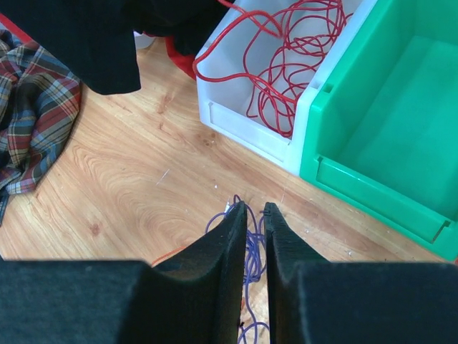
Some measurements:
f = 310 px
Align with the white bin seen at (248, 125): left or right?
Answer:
Pretty sure it's left.
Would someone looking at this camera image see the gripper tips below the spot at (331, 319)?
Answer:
No.
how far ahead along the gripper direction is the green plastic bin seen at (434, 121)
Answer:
11.2 centimetres in the pointing direction.
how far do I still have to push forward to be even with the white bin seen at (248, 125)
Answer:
12.0 centimetres along the approach axis.
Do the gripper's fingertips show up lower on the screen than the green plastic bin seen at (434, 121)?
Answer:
Yes.
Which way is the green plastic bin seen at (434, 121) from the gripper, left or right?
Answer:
Confirmed: right.
